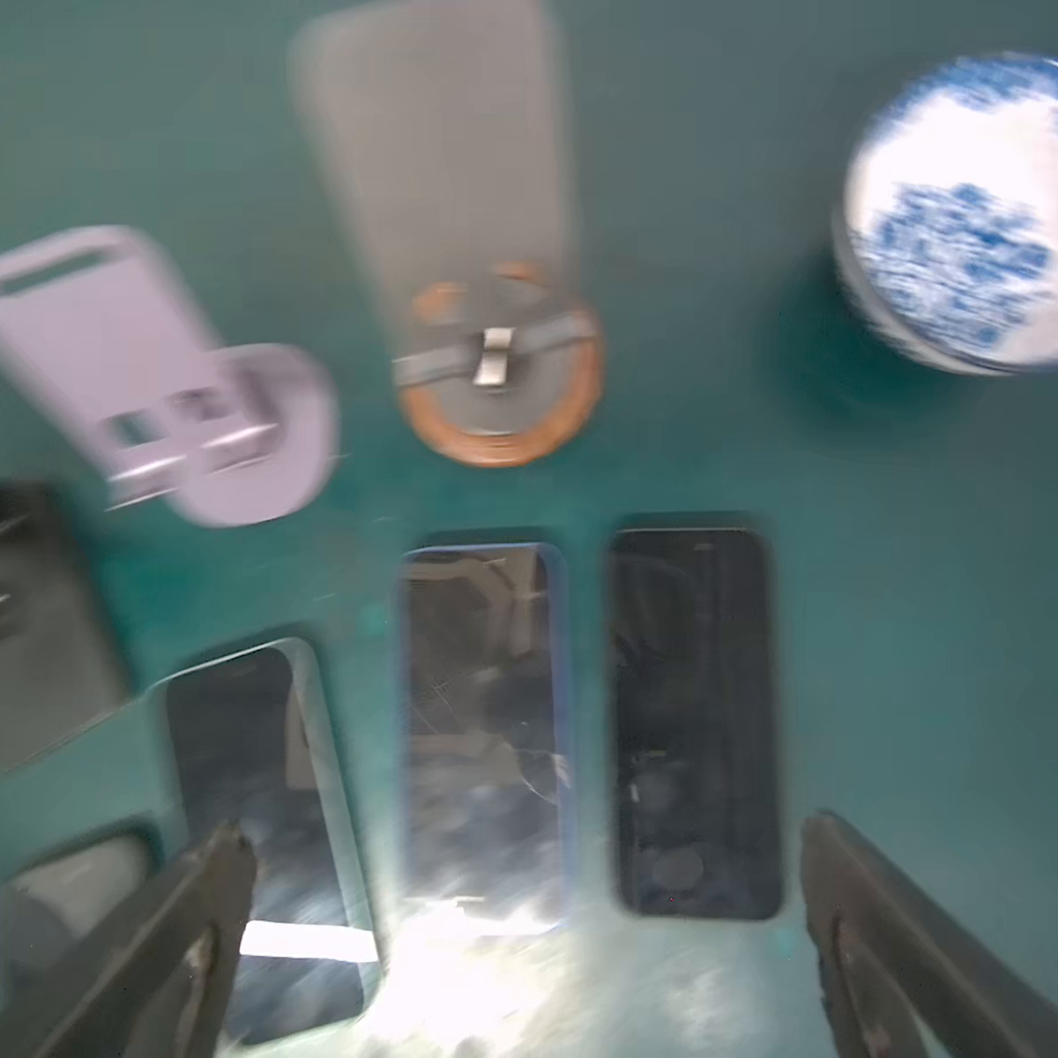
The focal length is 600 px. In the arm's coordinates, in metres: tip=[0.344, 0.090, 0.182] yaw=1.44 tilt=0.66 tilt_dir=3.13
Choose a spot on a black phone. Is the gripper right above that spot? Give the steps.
Black phone: at (687, 578)
Where the gripper would land: (547, 712)
Gap right in the image ≈ 0.063 m
Gap up in the image ≈ 0.054 m
Image right, in the arm's axes = (cos(yaw), sin(yaw)) = (cos(1.44), sin(1.44)) = (0.130, 0.991)
Image up, in the arm's axes = (-sin(yaw), cos(yaw)) = (-0.991, 0.130)
Move = gap right × image right + gap up × image up = 0.063 × (0.130, 0.991) + 0.054 × (-0.991, 0.130) = (-0.045, 0.069) m
New position = tip + move = (0.344, 0.090) + (-0.045, 0.069) = (0.299, 0.159) m
Length of the move = √((-0.045)² + 0.069²) = 0.082 m
Lined up (within 0.02 m)? 0.082 ≥ 0.02, so no
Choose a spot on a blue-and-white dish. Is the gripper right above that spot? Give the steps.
Blue-and-white dish: at (1010, 236)
Where the gripper would land: (547, 712)
Gap right in the image ≈ 0.201 m
Gap up in the image ≈ 0.187 m
Image right, in the arm's axes = (cos(yaw), sin(yaw)) = (cos(1.44), sin(1.44)) = (0.130, 0.991)
Image up, in the arm's axes = (-sin(yaw), cos(yaw)) = (-0.991, 0.130)
Move = gap right × image right + gap up × image up = 0.201 × (0.130, 0.991) + 0.187 × (-0.991, 0.130) = (-0.159, 0.224) m
New position = tip + move = (0.344, 0.090) + (-0.159, 0.224) = (0.185, 0.314) m
Length of the move = √((-0.159)² + 0.224²) = 0.275 m
Lined up (within 0.02 m)? 0.275 ≥ 0.02, so no
